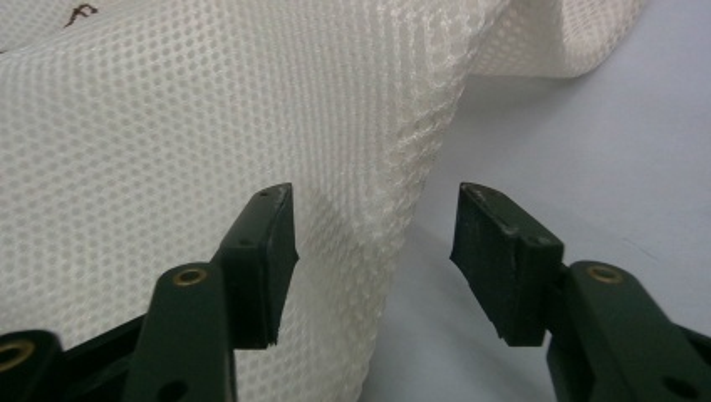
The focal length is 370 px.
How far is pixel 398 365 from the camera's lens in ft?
0.397

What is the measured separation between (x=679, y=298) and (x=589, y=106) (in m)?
0.078

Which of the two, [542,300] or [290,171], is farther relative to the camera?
[290,171]

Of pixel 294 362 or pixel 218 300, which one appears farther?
pixel 294 362

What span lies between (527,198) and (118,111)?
159 millimetres

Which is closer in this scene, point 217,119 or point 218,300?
point 218,300

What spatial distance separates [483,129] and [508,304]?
10.0 centimetres

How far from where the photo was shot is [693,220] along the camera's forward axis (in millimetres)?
120

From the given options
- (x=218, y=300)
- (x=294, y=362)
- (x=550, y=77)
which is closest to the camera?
(x=218, y=300)

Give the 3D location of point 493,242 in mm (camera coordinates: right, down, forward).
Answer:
(29, 9, 77)

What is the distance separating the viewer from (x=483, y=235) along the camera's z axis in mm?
81

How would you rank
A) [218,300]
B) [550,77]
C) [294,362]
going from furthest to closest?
[550,77] → [294,362] → [218,300]

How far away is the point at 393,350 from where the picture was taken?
0.124 m

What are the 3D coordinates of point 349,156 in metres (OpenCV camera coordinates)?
(-0.002, -0.013, 0.110)

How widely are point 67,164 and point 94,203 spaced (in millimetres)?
18

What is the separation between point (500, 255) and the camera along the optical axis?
74 millimetres

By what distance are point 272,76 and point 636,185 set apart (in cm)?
14.1

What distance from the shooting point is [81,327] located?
128 mm

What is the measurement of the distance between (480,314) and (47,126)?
0.174 meters

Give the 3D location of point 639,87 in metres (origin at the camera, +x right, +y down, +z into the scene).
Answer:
(0.116, -0.046, 0.147)

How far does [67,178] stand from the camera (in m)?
0.137

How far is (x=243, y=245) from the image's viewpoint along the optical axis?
71 mm

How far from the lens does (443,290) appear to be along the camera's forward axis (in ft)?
0.420
